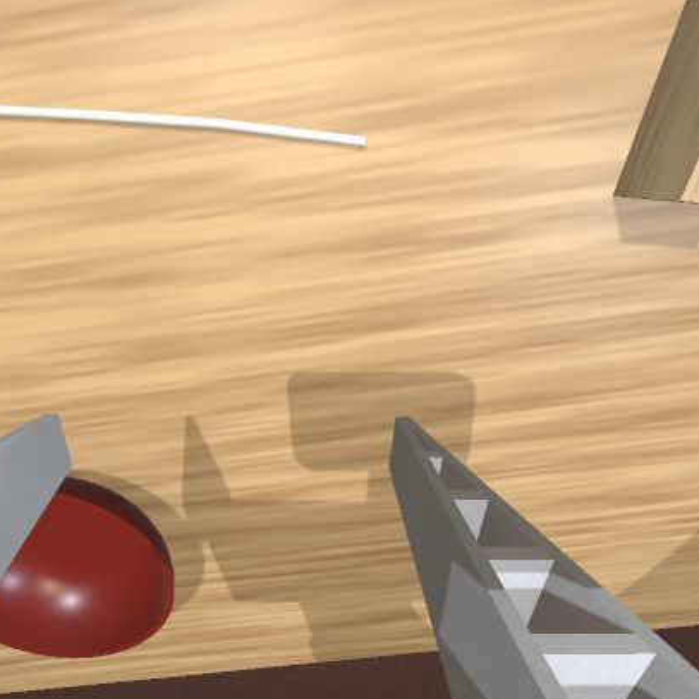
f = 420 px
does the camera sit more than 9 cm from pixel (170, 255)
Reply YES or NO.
YES
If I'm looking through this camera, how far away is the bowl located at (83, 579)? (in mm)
205 mm
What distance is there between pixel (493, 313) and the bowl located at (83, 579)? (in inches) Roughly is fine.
10 in
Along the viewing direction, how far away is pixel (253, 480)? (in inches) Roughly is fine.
8 in
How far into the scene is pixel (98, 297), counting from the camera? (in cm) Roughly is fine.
16 cm
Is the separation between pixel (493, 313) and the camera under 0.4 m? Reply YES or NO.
YES
